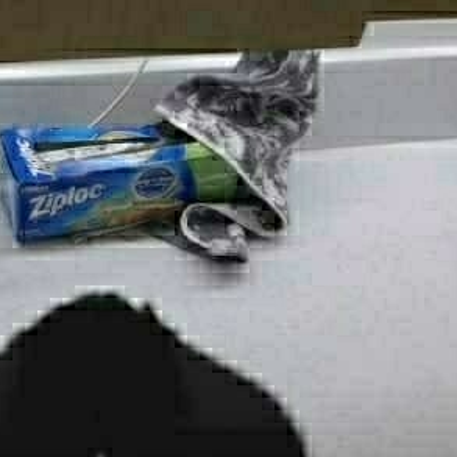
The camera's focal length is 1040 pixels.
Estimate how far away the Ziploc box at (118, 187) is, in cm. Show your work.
Physical size ≈ 7.7 cm
Endpoints: (117, 127), (119, 227)
Size in the image = √((119 - 117)² + (227 - 127)²) = 100 px
Distance from the camera = focal length × physical size / size in the image = 1040 × 7.7 / 100 = 80.1 cm
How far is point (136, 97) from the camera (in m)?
0.822
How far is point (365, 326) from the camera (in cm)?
77.3
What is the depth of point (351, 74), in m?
0.881
